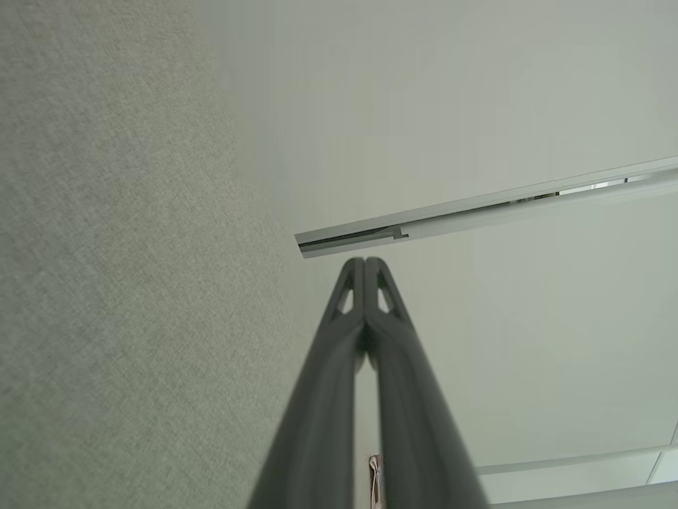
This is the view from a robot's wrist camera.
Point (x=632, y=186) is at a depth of 25.5 in.
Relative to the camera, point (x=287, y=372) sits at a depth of 13.0 in.
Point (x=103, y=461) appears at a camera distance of 6.1 in.
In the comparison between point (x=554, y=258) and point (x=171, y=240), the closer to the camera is point (x=171, y=240).
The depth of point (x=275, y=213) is 15.6 in.
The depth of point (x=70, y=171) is 6.7 in.
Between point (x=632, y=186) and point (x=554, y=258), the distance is 8.4 in.
